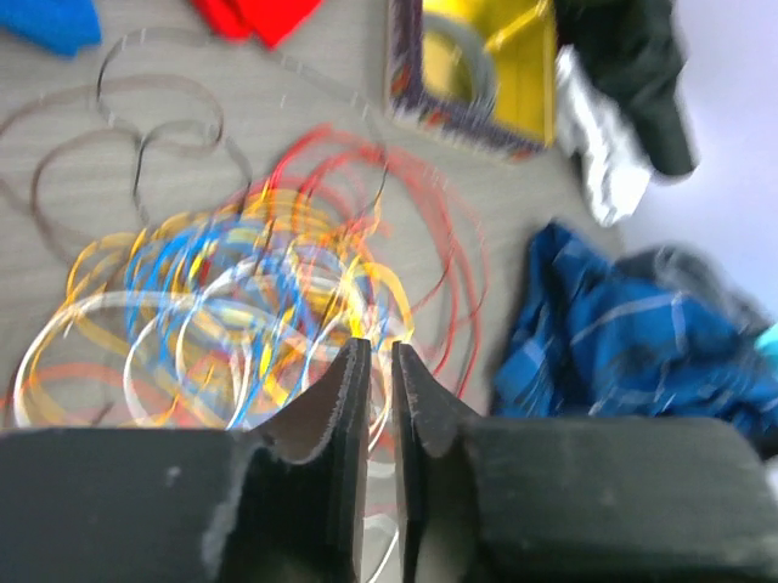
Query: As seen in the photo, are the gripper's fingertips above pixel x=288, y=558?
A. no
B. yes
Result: B
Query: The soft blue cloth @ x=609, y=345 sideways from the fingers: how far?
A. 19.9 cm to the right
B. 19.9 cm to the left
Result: A
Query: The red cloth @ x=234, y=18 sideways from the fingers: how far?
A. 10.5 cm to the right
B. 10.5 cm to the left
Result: B
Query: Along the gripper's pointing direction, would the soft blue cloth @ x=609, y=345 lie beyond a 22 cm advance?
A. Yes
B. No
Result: B
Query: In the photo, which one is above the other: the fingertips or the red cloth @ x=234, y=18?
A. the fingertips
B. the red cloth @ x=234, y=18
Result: B
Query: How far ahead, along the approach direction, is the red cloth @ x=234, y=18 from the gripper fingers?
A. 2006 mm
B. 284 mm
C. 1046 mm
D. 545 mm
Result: B
